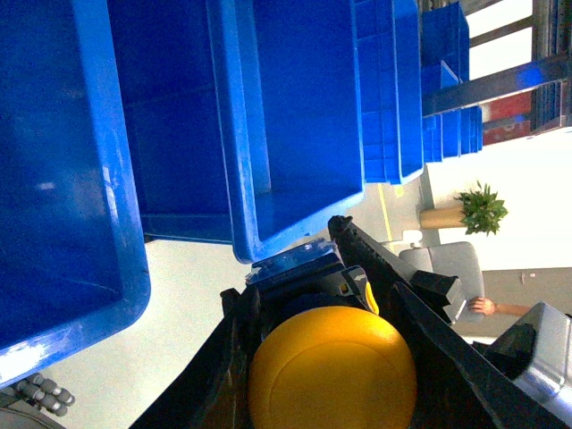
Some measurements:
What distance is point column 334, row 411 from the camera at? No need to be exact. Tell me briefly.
From the viewpoint of this photo, point column 334, row 411 is 7 cm away.
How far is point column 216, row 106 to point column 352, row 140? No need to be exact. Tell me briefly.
distance from point column 216, row 106 to point column 352, row 140 is roughly 30 cm
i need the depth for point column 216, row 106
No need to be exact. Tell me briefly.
The camera is separated from point column 216, row 106 by 28 cm.
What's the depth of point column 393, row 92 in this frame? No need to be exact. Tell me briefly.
The distance from the camera to point column 393, row 92 is 65 cm.
